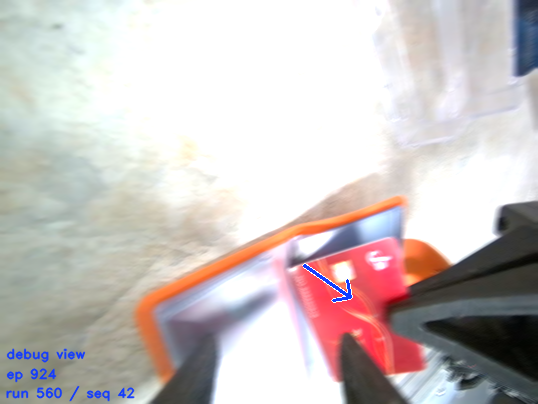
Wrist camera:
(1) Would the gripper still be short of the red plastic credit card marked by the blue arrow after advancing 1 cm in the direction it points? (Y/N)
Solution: Y.
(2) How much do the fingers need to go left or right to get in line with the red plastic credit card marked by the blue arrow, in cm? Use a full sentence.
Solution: The left-right offset of the red plastic credit card marked by the blue arrow with respect to the end effector is 3.9 cm to the right.
